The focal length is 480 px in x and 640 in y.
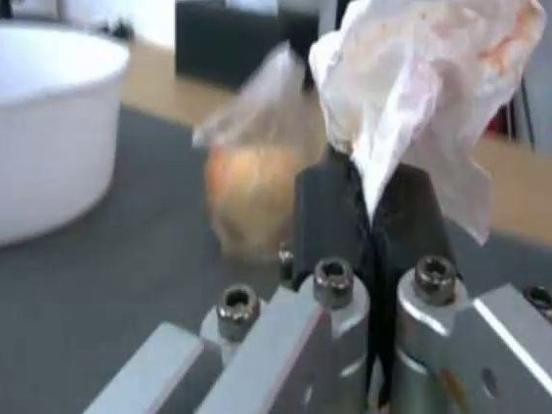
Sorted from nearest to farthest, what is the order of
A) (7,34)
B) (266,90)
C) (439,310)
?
(439,310) → (266,90) → (7,34)

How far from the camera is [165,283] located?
0.327m

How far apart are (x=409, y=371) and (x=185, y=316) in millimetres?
230

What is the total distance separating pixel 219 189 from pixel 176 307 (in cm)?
7.1

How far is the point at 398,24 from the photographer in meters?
0.120

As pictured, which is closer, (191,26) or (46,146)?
(46,146)

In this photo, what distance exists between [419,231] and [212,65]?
2.184 feet

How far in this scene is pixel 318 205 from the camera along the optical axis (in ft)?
0.377

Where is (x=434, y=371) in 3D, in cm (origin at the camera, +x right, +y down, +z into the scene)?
(3.0, 2.3, 8.9)

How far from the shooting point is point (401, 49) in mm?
119

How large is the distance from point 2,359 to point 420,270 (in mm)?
264

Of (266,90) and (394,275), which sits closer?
(394,275)

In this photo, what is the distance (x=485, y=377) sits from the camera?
0.255 feet

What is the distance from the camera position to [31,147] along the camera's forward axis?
1.147 feet

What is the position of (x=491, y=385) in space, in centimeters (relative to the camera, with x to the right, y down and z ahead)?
(3.6, 2.2, 7.7)

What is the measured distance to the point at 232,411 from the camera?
66mm

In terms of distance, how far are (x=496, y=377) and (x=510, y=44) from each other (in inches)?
2.97

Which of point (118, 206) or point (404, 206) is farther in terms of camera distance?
point (118, 206)

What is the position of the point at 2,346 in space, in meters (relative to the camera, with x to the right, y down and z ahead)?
(-0.154, 0.058, 0.285)

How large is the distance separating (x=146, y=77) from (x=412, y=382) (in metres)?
0.668

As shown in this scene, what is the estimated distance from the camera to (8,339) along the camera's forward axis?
0.947ft

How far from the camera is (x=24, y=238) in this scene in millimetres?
356

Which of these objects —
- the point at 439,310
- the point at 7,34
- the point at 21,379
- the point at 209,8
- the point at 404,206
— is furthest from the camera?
the point at 209,8
